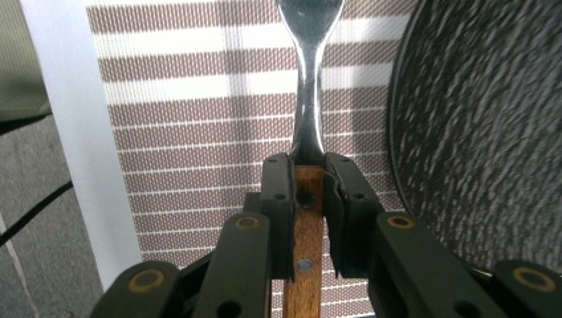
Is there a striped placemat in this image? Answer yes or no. yes
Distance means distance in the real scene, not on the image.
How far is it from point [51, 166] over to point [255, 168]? ~87.3 cm
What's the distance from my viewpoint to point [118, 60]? ~14.4 cm
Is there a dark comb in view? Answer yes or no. no
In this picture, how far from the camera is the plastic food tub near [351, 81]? not found
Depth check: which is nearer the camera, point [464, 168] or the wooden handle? the wooden handle
